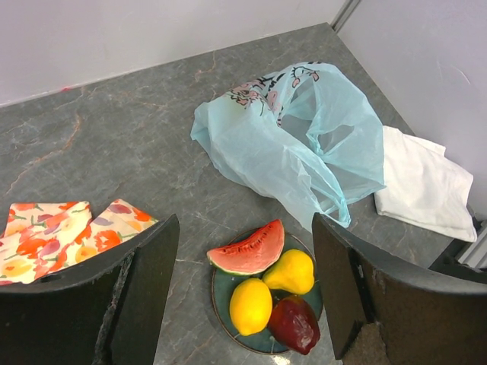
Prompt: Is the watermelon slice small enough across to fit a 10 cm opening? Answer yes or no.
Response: yes

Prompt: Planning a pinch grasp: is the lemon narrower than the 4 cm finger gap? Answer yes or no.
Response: no

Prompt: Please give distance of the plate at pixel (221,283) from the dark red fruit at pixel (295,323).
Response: 13.5 cm

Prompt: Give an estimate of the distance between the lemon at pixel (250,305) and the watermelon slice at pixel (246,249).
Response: 9.0 cm

